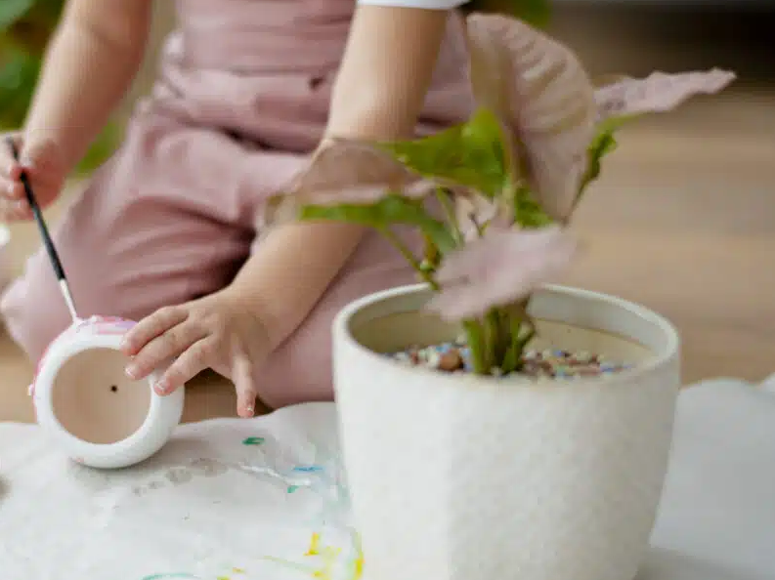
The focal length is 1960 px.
What is the distance between the camera and the large white planter near (x=502, y=469)? In centimeters, please. Tell me briefly. Answer: Approximately 83.7 centimeters.
